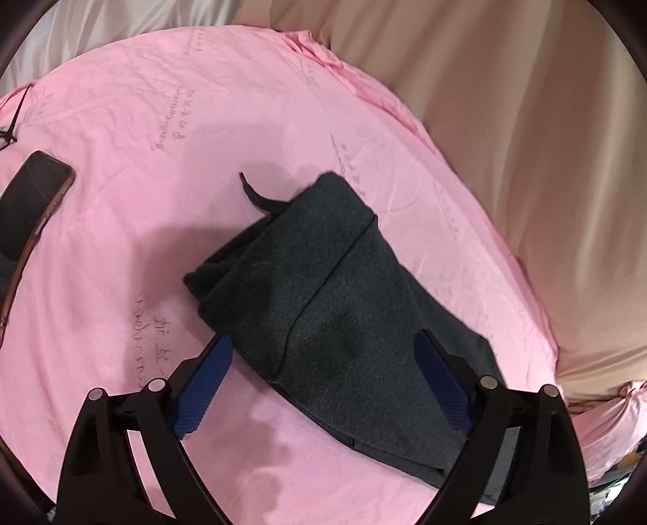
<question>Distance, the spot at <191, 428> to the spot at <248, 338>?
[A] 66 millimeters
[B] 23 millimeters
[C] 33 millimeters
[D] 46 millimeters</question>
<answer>A</answer>
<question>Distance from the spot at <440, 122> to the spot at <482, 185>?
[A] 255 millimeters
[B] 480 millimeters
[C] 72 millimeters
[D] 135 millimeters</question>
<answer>D</answer>
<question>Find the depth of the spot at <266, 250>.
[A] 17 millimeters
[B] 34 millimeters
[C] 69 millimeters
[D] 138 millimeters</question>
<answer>D</answer>
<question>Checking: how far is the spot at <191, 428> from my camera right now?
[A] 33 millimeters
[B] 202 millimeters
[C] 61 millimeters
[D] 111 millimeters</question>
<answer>C</answer>
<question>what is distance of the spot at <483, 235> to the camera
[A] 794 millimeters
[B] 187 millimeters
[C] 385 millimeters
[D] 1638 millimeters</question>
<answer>C</answer>
